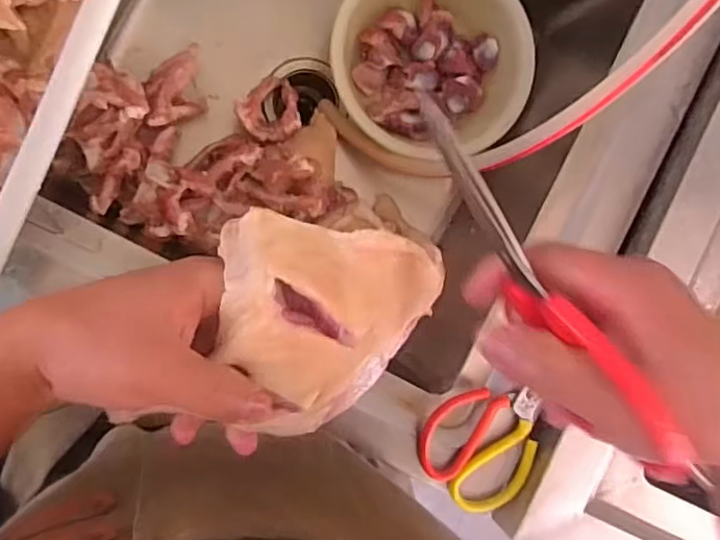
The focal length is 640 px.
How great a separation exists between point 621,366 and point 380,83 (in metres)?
0.632

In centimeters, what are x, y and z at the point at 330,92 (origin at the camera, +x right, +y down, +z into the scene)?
(-3.8, -23.1, 81.5)

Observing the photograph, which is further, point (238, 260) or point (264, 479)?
point (264, 479)

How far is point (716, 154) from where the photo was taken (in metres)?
0.616

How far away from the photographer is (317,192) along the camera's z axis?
0.741 metres

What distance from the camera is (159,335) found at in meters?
0.274

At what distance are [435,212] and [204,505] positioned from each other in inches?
23.73

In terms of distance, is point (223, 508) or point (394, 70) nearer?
point (223, 508)

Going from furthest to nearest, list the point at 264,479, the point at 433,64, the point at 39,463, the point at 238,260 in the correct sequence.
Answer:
the point at 433,64
the point at 39,463
the point at 264,479
the point at 238,260

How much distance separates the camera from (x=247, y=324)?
0.285m

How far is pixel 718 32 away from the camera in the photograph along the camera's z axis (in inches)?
25.43

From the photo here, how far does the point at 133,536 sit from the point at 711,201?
58.9cm

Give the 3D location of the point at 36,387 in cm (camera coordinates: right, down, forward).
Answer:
(-14.4, 5.2, 28.1)

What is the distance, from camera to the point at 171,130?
0.749m

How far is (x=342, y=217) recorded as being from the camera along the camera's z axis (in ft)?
2.472

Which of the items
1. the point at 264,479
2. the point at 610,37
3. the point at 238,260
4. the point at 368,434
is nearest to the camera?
the point at 238,260

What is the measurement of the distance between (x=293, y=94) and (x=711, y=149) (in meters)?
0.469

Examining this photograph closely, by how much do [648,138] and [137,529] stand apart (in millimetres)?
607

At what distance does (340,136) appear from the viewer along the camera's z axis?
2.716 ft

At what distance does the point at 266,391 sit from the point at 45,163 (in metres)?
0.242

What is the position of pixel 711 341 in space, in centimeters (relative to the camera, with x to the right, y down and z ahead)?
(13.7, 2.8, 25.4)

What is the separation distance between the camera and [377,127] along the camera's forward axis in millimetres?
832

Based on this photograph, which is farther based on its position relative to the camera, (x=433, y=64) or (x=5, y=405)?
(x=433, y=64)
